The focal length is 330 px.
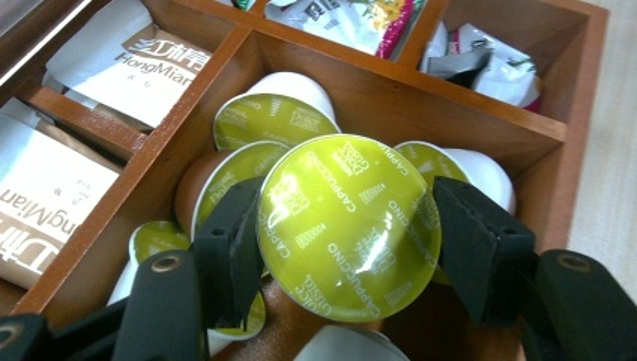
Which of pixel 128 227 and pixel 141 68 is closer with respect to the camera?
pixel 128 227

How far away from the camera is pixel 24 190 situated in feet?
0.376

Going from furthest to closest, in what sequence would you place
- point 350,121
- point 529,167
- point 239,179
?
point 350,121 > point 529,167 > point 239,179

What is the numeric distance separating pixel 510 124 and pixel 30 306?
156mm

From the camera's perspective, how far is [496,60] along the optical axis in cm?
14.1

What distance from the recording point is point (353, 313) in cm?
7.6

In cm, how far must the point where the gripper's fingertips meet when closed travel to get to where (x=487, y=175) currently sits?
5.0

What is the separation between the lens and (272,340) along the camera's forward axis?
125 millimetres

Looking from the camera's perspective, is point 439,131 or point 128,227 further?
point 439,131

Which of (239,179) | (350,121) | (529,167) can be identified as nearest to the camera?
(239,179)

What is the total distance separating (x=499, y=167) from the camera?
0.116 metres

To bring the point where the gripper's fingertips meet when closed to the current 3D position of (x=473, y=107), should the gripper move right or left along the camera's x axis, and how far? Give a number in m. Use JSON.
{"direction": "right", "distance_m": 0.044}

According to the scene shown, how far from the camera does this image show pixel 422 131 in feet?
0.430

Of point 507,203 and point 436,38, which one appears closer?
point 507,203

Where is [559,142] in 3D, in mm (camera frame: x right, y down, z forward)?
(79, -13, 107)

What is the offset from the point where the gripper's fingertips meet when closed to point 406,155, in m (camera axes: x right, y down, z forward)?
(0.022, -0.017, 0.005)

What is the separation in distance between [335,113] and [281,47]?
3.6 centimetres

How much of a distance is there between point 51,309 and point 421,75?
137mm

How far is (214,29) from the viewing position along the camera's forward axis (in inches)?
5.38

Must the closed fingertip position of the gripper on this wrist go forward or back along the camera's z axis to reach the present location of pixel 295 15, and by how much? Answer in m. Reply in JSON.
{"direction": "forward", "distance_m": 0.022}

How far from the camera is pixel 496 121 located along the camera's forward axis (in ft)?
0.369

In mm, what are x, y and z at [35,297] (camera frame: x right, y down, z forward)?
(-78, 32, 90)

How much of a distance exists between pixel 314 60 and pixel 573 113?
93 millimetres

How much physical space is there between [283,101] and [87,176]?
7.8cm

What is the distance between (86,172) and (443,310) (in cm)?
14.7

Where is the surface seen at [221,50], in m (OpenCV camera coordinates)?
(-0.037, -0.050, 0.124)

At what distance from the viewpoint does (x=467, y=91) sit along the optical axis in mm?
115
